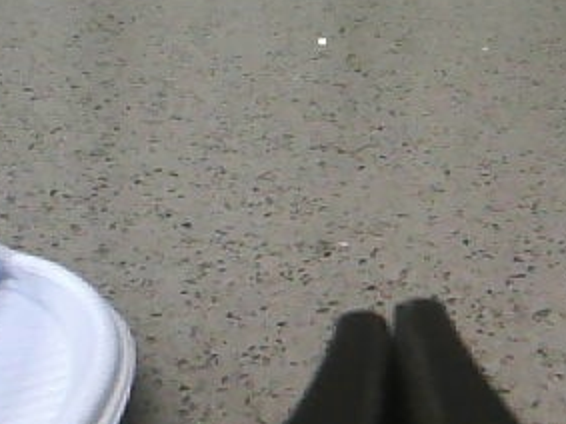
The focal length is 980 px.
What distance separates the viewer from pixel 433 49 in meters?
0.42

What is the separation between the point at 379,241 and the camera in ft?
0.95

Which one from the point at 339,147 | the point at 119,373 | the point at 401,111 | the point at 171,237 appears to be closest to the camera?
the point at 119,373

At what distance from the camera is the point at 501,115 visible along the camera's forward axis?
365 mm

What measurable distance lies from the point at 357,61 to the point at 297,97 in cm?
4.6

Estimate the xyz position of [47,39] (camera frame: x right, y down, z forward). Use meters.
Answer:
(-0.099, -0.073, 0.423)

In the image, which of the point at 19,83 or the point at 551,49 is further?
the point at 551,49

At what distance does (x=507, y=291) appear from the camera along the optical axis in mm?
269

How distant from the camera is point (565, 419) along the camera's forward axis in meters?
0.23

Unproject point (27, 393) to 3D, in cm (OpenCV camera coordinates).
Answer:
(-5.0, 3.6, 20.9)

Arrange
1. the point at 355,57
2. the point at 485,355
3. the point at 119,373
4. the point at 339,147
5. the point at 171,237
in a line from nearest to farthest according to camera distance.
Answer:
the point at 119,373 → the point at 485,355 → the point at 171,237 → the point at 339,147 → the point at 355,57

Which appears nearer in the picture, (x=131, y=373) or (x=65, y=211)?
(x=131, y=373)

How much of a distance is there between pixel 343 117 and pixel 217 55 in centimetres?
7.6

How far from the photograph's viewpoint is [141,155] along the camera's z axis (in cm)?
33.5

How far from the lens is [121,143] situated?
0.34 meters

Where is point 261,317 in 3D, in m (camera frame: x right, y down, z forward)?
(-0.005, 0.027, 0.261)

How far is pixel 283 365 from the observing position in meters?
0.24

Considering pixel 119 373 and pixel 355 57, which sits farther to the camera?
pixel 355 57

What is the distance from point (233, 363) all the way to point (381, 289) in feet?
0.16

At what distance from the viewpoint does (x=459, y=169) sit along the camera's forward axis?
0.33 metres

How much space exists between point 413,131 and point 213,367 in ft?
0.47

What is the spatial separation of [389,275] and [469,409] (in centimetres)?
18.8

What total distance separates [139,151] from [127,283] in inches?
2.95
